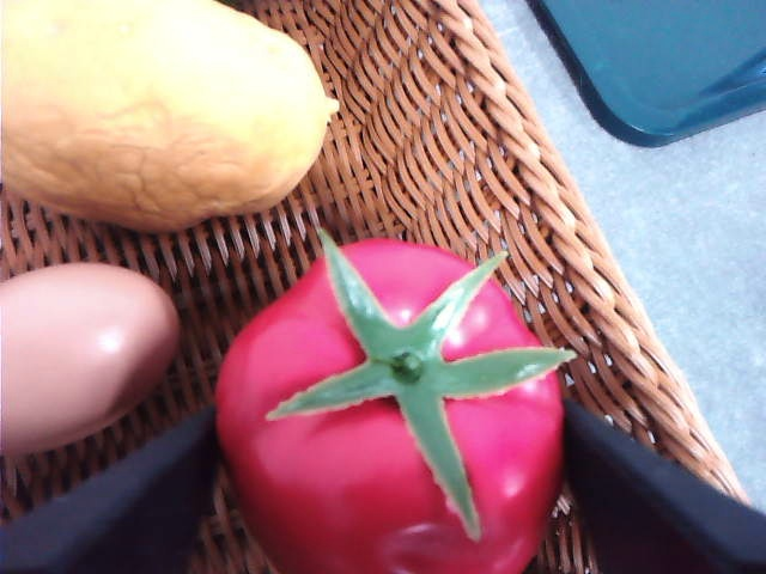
Which way should the gripper move sideways to bump into the yellow-orange fruit @ <144, 108>, left or right, from the camera's view? left
If a cloth were dragged sideways across the view toward the left, which would be the final one it met, the yellow-orange fruit @ <144, 108> or the tomato @ <395, 478>? the yellow-orange fruit
If you slide a card upward over the picture from the bottom, which of the yellow-orange fruit @ <144, 108> or the tomato @ <395, 478> disappears later? the yellow-orange fruit
